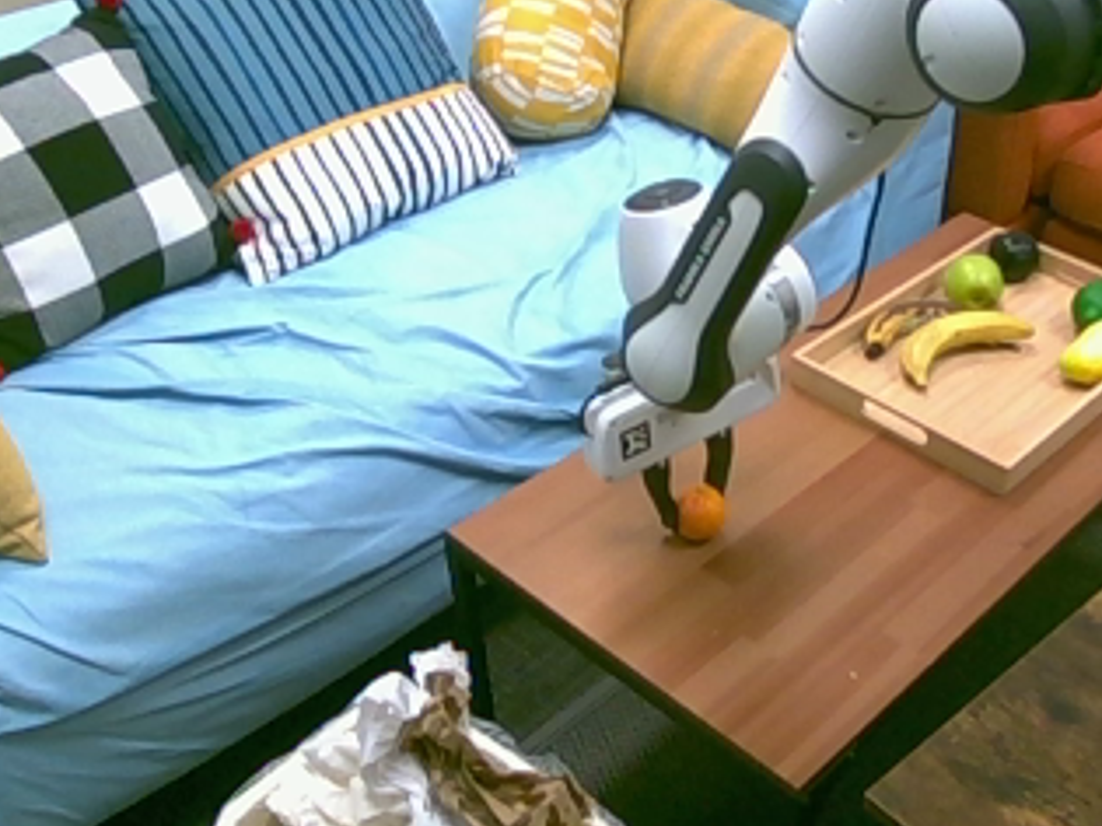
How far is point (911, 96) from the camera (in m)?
0.936
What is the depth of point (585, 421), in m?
1.214
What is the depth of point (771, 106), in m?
0.981
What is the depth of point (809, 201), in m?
0.973
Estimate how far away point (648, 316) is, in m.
1.073
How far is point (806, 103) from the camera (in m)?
0.959
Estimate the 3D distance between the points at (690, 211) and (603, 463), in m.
0.243
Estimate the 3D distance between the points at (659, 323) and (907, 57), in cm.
28.4
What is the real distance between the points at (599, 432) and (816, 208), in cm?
33.6
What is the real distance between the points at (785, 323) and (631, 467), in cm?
22.3
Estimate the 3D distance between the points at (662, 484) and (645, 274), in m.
0.229
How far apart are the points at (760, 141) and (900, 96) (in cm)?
10.4
